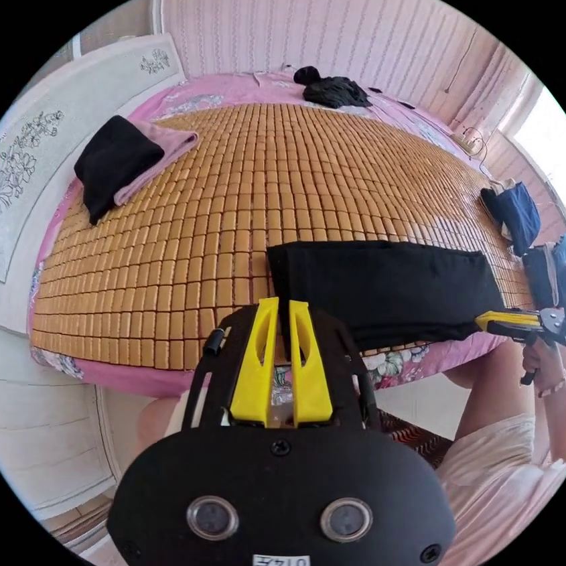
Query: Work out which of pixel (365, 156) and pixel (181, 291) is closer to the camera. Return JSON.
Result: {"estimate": "pixel (181, 291)"}
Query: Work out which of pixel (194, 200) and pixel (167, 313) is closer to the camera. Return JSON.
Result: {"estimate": "pixel (167, 313)"}
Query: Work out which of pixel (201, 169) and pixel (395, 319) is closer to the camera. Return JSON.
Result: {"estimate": "pixel (395, 319)"}
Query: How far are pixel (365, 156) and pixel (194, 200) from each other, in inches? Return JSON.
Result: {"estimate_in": 16.5}
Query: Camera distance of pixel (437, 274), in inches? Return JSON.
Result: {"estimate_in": 10.1}
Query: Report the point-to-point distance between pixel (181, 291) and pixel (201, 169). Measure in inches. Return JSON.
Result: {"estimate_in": 10.6}
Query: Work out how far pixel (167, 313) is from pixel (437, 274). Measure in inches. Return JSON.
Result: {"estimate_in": 16.7}
